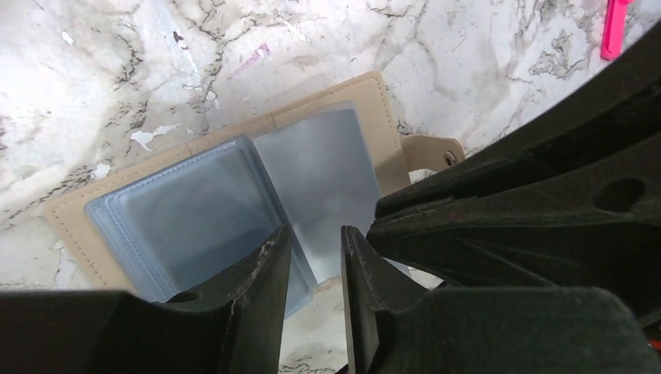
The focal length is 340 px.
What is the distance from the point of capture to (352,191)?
0.183m

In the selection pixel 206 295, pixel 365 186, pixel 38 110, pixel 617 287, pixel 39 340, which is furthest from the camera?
pixel 365 186

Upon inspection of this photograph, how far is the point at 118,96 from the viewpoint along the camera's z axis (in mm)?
138

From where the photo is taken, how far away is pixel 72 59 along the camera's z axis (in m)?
0.128

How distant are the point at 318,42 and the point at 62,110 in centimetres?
12.0

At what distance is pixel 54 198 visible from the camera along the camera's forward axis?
0.131 m

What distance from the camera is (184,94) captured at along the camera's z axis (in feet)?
0.493

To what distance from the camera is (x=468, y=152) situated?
25.4 cm

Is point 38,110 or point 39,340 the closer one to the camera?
point 39,340

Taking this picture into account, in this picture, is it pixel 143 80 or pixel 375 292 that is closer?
pixel 375 292

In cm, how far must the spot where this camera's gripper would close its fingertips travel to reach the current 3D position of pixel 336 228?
3.5

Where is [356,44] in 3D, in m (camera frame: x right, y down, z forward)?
(0.013, -0.084, 0.192)

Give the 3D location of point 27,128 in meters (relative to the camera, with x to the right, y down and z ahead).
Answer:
(-0.114, -0.023, 0.125)

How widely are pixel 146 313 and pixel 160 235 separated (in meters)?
0.117

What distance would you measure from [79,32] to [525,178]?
169mm

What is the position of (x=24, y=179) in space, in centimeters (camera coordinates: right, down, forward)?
(-11.7, -0.4, 12.6)

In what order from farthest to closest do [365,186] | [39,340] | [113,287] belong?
[365,186], [113,287], [39,340]

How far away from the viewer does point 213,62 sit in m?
0.155

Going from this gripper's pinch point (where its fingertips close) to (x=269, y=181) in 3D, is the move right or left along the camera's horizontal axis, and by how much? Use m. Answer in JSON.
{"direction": "left", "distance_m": 0.024}

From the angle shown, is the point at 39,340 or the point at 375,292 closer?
the point at 39,340

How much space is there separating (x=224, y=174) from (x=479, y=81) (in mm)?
201

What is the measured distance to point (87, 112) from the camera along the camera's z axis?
0.436 ft

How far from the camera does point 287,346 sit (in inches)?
7.68

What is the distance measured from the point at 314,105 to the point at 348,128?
0.021m

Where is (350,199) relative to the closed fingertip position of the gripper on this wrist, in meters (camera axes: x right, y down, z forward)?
(0.016, -0.014, 0.034)

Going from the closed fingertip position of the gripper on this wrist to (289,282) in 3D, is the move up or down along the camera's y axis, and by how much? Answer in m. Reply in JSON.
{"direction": "down", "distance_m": 0.029}

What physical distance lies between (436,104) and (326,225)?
0.390 feet
